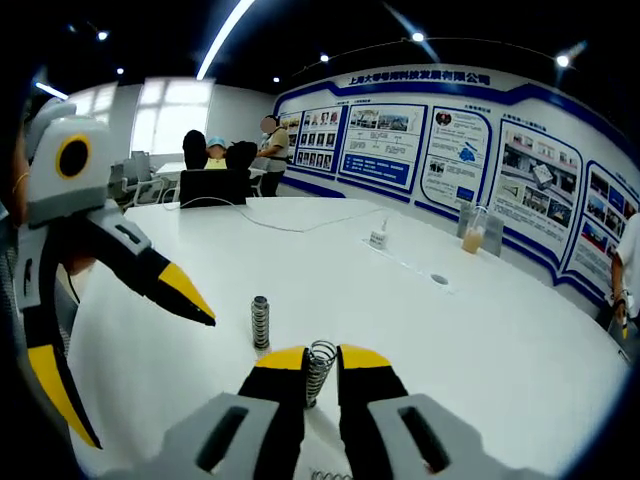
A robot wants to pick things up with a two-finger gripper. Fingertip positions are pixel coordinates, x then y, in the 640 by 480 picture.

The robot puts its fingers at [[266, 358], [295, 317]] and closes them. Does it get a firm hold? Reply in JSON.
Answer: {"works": false, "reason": "slips"}

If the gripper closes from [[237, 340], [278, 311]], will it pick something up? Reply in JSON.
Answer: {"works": true}

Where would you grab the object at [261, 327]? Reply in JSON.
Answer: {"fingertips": [[239, 325], [280, 326]]}

